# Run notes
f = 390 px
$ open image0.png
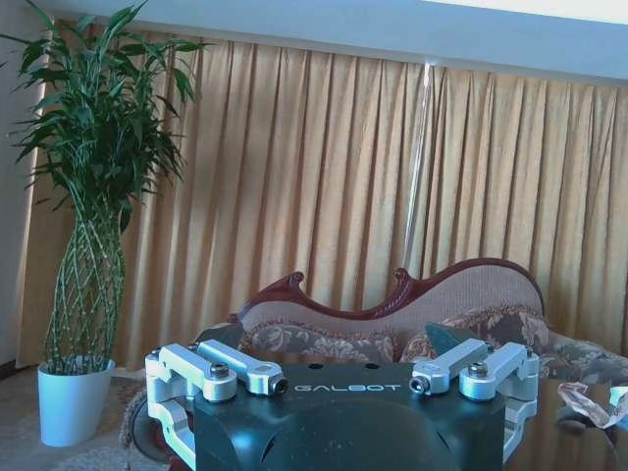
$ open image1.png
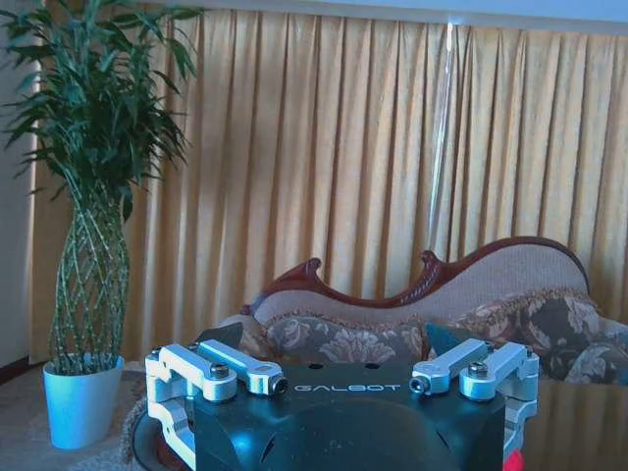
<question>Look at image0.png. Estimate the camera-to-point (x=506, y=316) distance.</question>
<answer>about 1.8 m</answer>
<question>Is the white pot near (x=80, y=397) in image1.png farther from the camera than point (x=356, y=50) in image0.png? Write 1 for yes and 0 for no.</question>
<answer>0</answer>
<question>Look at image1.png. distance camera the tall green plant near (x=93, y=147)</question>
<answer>about 1.7 m</answer>
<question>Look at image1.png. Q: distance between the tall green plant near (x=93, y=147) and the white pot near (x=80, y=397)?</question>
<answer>about 1.1 m</answer>
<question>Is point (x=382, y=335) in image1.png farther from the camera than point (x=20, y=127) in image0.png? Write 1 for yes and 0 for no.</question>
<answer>0</answer>
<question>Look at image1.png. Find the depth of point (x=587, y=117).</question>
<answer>about 2.4 m</answer>
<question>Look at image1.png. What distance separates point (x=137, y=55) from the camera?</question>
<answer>about 1.8 m</answer>
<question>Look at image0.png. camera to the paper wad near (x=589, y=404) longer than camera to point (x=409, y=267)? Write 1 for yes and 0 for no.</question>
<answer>0</answer>
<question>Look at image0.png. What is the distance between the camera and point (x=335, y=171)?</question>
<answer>about 2.6 m</answer>
